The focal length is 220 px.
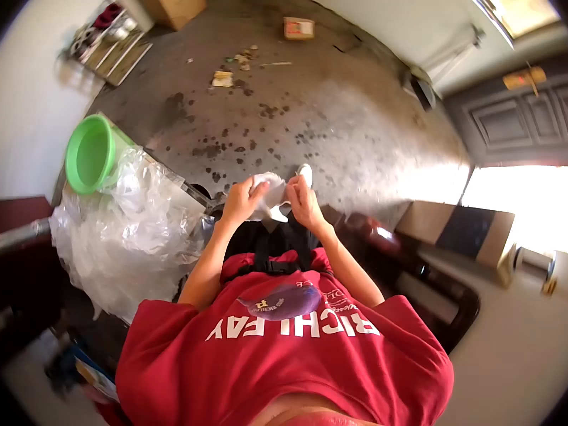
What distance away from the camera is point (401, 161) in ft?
4.527

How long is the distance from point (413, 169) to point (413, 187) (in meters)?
0.135

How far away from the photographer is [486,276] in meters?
0.600

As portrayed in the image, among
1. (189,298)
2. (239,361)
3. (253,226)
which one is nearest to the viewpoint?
(239,361)

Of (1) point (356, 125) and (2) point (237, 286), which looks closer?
(2) point (237, 286)

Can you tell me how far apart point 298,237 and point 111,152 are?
0.744m

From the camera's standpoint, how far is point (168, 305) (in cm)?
34.1

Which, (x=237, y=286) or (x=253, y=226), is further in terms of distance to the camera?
(x=253, y=226)

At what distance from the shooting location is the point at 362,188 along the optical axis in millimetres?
1391

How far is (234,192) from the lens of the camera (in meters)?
0.482

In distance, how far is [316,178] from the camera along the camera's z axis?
55.10 inches

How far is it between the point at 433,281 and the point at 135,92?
215.1 cm

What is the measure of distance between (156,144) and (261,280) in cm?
126.1

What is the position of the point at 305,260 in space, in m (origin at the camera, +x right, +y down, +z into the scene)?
(0.051, 0.112, 0.499)

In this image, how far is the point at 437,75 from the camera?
104.6 cm

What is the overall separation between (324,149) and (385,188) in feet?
1.659

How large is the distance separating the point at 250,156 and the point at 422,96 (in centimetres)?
136.0

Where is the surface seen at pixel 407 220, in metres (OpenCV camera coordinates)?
(0.840, 0.052, 1.319)

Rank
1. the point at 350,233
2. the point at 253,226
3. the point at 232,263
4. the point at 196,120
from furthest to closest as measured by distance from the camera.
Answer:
the point at 196,120
the point at 350,233
the point at 253,226
the point at 232,263

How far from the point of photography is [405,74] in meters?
1.227

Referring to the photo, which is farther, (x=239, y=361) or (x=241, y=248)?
(x=241, y=248)

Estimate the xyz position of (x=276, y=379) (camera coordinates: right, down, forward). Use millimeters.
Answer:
(-8, 173, 178)

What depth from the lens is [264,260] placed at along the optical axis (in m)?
0.491
